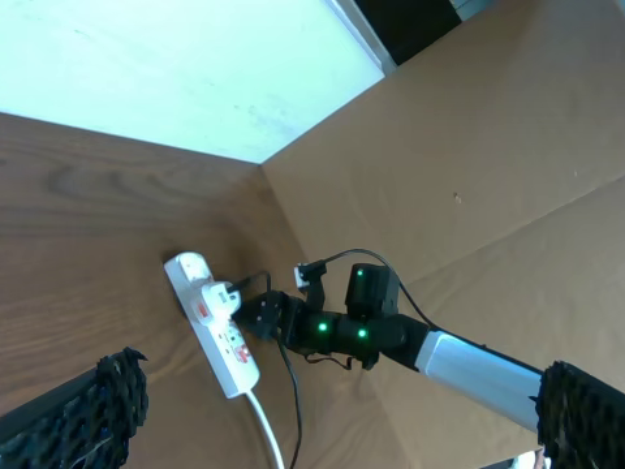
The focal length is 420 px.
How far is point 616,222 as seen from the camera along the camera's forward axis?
2.372 feet

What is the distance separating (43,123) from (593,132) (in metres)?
0.854

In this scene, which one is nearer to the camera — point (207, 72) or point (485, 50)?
point (207, 72)

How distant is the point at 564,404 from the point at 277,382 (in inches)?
24.60

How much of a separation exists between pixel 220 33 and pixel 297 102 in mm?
283

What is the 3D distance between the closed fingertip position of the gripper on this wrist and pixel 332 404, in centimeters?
72.5

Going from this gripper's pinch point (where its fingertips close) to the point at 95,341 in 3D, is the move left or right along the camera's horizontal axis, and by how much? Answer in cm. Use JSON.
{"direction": "left", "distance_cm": 22.9}

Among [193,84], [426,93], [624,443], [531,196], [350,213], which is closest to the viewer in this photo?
[624,443]

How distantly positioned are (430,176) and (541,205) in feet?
0.712

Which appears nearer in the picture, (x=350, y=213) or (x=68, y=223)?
(x=68, y=223)

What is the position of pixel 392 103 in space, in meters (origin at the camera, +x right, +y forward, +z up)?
(0.167, 0.866, 0.271)

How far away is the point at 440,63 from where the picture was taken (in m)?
0.818

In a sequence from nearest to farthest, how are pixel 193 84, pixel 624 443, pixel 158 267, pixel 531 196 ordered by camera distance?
pixel 624 443
pixel 158 267
pixel 193 84
pixel 531 196

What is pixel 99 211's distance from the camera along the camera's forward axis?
0.539m

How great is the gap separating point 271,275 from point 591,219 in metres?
0.602

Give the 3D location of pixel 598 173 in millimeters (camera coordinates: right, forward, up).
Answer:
(519, 727, 110)

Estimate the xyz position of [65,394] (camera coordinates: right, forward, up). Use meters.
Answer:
(-0.044, 0.078, -0.028)

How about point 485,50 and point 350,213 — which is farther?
point 350,213

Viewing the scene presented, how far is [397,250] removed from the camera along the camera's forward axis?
0.889m

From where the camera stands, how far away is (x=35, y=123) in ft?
1.723

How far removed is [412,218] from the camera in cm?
87.1

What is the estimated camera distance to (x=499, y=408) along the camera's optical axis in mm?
421

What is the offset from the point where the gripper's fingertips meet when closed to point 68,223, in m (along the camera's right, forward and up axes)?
(-0.280, 0.399, 0.046)

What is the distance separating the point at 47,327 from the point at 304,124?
2.089 ft

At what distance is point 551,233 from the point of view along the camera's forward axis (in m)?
0.768

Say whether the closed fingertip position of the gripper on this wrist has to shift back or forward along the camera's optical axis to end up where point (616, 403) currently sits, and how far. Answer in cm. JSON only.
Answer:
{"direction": "back", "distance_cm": 2.5}

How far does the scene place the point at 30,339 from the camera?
0.401m
